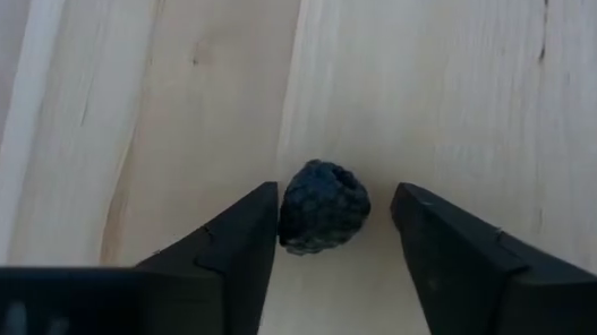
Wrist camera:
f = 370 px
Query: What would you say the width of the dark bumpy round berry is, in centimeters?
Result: Approximately 2.2 centimeters.
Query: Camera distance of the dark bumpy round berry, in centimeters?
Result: Close to 9.4 centimeters.
